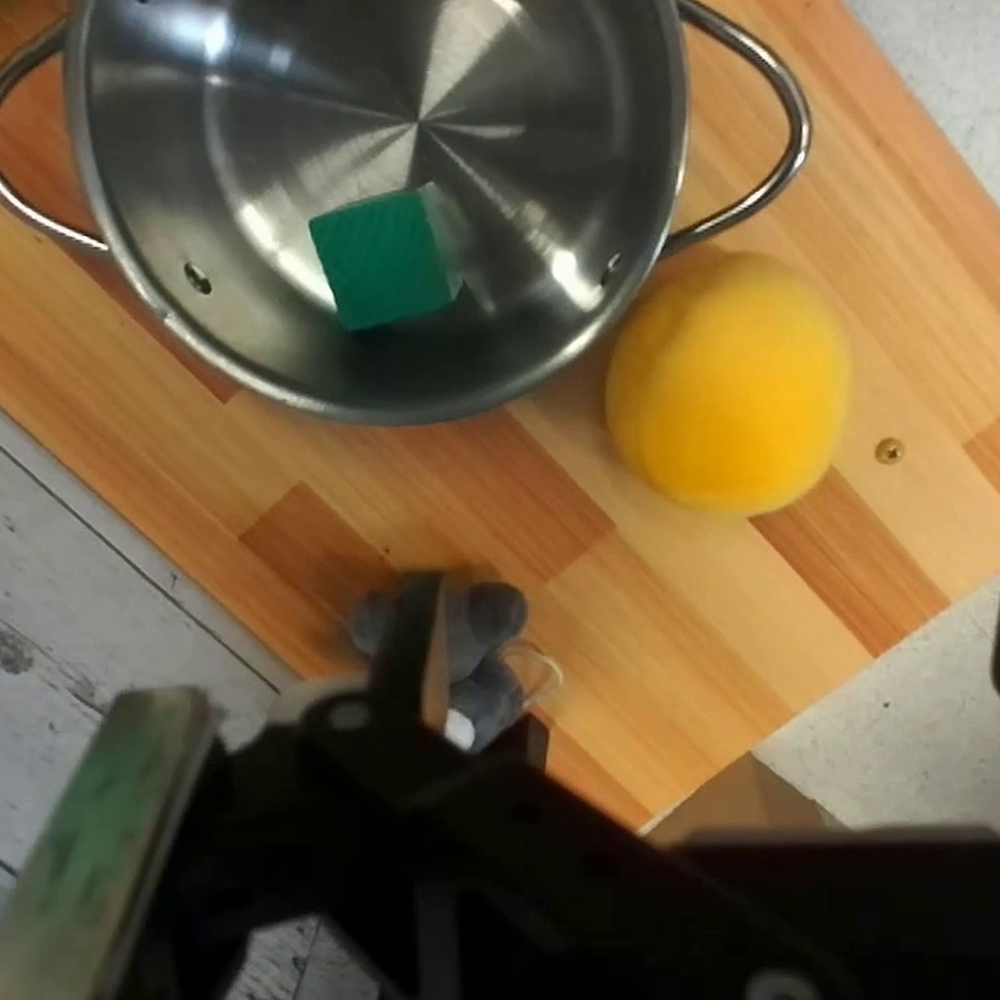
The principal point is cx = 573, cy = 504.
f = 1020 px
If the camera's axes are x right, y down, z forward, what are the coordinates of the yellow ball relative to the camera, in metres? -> 0.045, -0.037, 0.274
